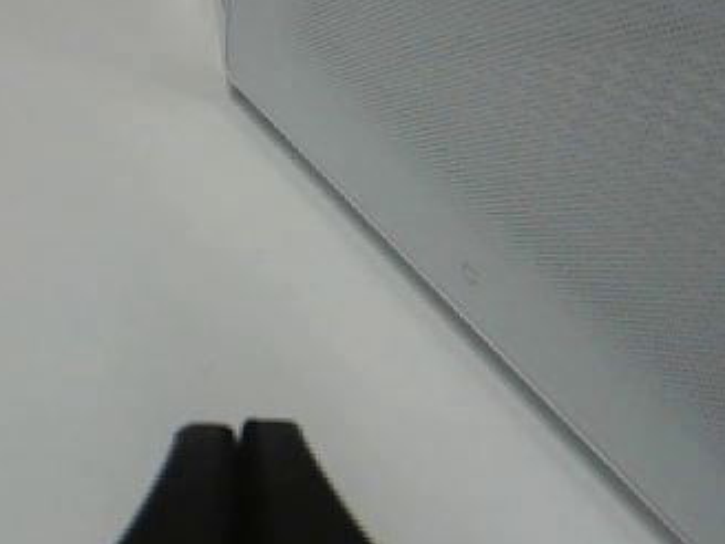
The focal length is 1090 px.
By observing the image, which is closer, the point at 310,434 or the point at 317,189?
the point at 310,434

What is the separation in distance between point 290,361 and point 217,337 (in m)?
0.031

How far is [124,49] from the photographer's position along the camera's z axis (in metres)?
0.546

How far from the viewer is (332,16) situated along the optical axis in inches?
17.39

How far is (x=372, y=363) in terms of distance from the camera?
1.431 feet

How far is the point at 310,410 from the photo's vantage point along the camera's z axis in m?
0.420

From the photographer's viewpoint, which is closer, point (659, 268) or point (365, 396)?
point (659, 268)

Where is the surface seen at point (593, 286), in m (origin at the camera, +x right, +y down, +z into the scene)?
(0.077, 0.004, 0.382)

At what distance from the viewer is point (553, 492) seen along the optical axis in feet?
1.342

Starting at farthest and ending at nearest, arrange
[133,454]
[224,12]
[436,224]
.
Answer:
[224,12] → [436,224] → [133,454]

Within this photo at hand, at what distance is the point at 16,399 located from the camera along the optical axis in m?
0.408

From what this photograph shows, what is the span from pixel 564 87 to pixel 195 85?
0.235m

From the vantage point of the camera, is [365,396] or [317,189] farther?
[317,189]

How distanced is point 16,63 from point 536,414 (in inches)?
12.01

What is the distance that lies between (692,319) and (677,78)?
0.078 m

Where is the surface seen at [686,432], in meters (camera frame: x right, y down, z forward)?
(0.105, 0.052, 0.378)

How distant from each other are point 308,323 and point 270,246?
4.4 centimetres

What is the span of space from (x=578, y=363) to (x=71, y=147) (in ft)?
0.813

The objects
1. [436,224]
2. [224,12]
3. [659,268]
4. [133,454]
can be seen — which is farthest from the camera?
[224,12]

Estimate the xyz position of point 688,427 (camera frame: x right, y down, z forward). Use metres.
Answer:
(0.105, 0.050, 0.377)

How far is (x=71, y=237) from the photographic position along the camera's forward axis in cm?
46.2

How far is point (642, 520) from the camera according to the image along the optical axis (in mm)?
407

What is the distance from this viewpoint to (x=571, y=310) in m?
0.400
